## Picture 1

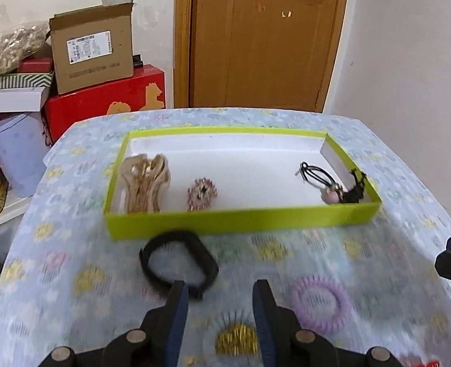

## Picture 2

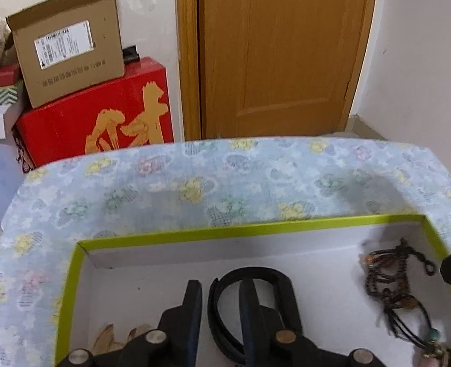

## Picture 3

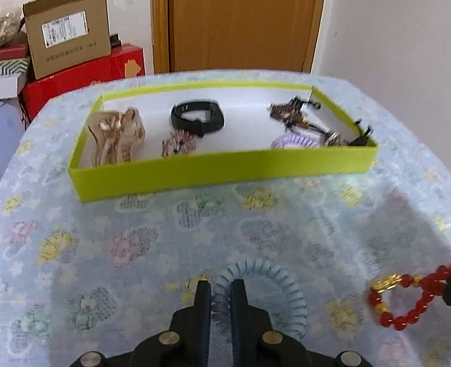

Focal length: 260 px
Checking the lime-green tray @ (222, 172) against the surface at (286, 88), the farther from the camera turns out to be the surface at (286, 88).
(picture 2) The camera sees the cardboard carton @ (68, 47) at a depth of 43.5 centimetres.
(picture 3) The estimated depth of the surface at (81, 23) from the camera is 54.3 centimetres.
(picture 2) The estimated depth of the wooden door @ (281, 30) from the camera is 78.6 centimetres.
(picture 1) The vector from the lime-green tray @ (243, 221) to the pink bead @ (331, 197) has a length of 11.5 centimetres.
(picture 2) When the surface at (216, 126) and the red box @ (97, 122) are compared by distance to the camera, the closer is the red box @ (97, 122).
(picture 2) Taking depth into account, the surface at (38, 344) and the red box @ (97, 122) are 56.4 centimetres apart.
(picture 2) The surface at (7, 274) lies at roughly 15.4 centimetres from the camera.
